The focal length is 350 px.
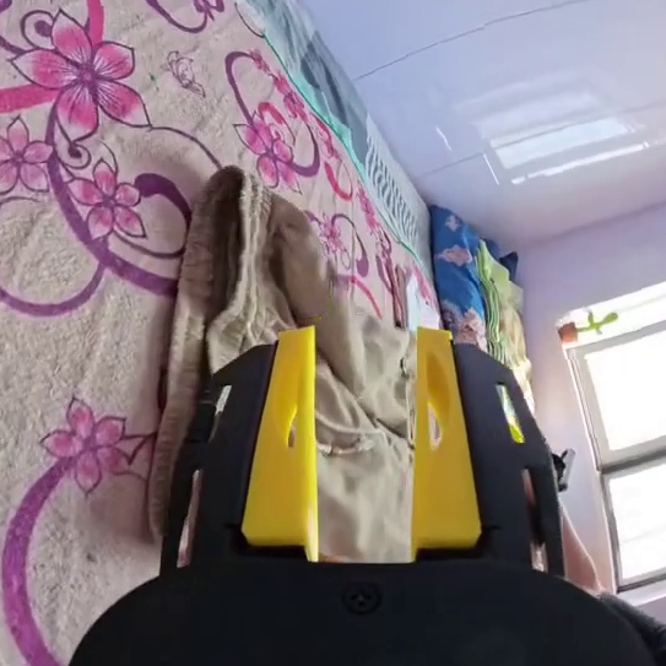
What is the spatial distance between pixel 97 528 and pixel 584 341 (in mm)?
2085

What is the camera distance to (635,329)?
142.9 cm

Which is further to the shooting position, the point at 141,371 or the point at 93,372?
the point at 141,371

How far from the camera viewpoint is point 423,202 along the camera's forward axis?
1.565 metres

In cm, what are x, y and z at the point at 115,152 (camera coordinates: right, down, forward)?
(-19.5, -15.6, 24.8)

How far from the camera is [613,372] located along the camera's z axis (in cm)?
145.8

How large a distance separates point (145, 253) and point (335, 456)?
0.999 ft

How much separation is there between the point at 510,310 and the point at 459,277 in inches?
13.74

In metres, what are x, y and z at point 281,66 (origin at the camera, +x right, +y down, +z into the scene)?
(-0.123, -0.558, 0.599)

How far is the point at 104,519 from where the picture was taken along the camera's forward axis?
0.570 feet

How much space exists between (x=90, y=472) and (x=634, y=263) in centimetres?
232.5

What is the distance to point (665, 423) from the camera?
1.217 meters

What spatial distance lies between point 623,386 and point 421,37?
1.904 metres

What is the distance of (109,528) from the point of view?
0.174 meters

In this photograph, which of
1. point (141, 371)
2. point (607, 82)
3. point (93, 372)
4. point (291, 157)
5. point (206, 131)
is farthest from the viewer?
point (607, 82)

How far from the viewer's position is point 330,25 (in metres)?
0.903

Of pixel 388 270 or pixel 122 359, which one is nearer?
pixel 122 359

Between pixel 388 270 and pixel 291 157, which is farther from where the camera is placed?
pixel 388 270

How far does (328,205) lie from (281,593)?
2.059ft

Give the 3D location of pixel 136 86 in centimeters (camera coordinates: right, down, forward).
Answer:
(-20.8, -24.8, 26.9)

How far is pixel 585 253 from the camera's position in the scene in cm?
165.4

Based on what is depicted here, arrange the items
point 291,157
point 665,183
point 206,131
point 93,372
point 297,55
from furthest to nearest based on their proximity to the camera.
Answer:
point 665,183, point 297,55, point 291,157, point 206,131, point 93,372

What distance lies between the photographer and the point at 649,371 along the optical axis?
1.341m
